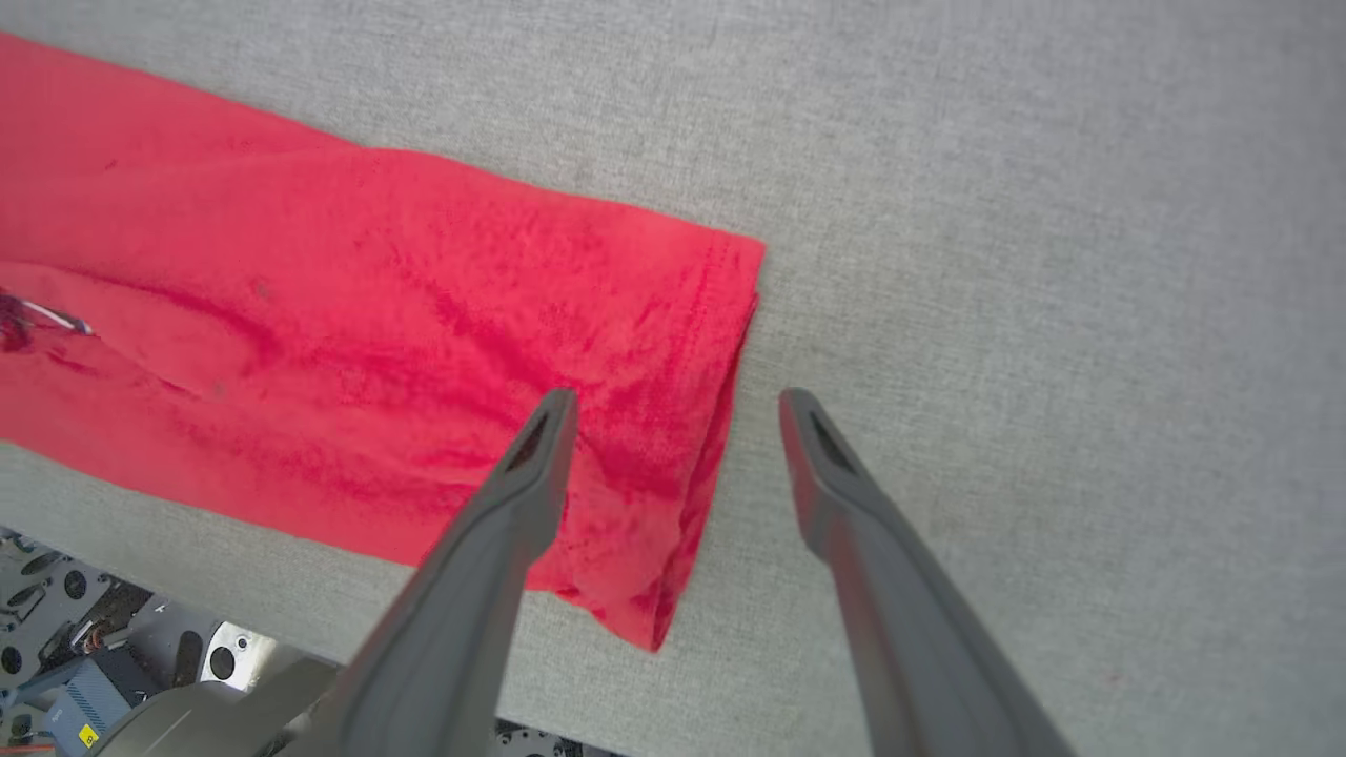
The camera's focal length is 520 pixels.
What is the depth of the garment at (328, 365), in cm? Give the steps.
True span ≈ 13.7 cm
Endpoints: (284, 530), (388, 150)
Apparent span = √((388 − 284)² + (530 − 150)²) = 394 px
Depth = focal length × true span / apparent span = 520 × 13.7 / 394 = 18.1 cm
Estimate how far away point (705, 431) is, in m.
0.166
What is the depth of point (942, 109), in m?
0.169
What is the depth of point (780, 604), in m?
0.176
